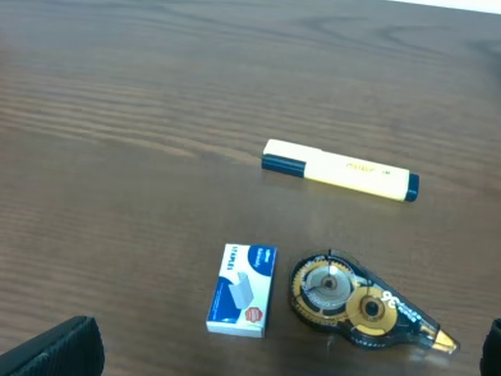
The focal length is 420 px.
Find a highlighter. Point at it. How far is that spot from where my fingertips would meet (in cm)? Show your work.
Where the fingertips would meet: pixel (284, 341), depth ≈ 9.5 cm
Highlighter: pixel (290, 159), depth ≈ 30.8 cm
Forward = object depth − fingertip depth = 30.8 − 9.5 = 21.3 cm
Right of the fingertips ≈ 0.2 cm
Down from the fingertips ≈ -6.0 cm
Total distance = √(forward² + right² + down²) = √(21.3² + 0.2² + (-6.0)²) = 22.1 cm
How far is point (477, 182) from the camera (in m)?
0.32
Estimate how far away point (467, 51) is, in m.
0.47
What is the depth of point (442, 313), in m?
0.24
